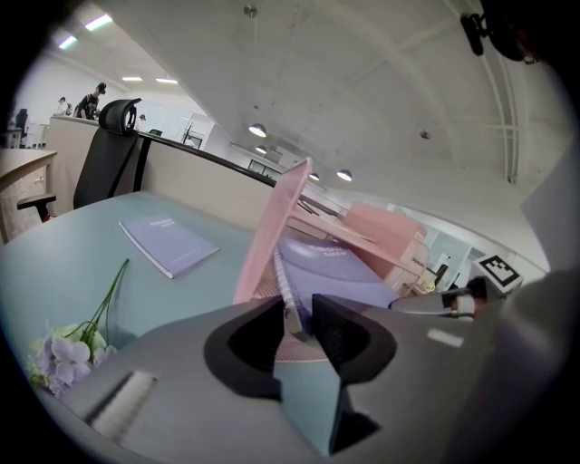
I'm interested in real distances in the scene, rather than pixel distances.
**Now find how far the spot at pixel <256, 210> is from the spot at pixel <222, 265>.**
0.357 m

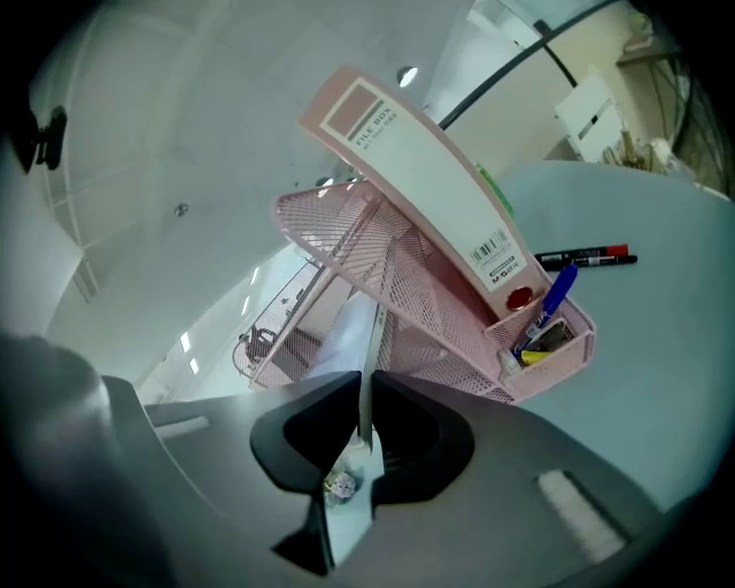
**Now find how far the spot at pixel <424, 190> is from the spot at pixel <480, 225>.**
0.050 m

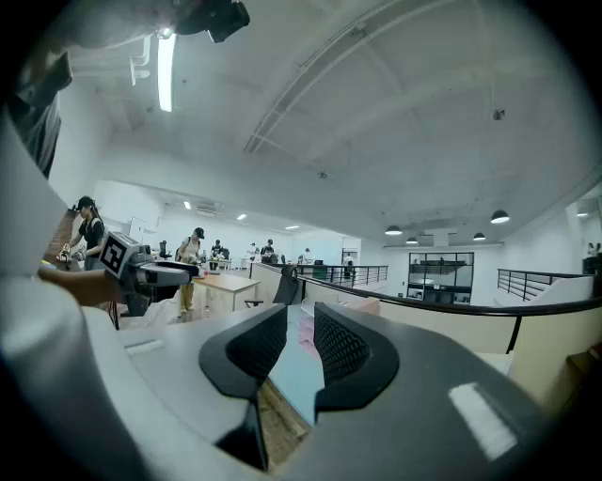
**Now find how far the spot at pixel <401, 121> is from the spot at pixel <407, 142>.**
0.555 m

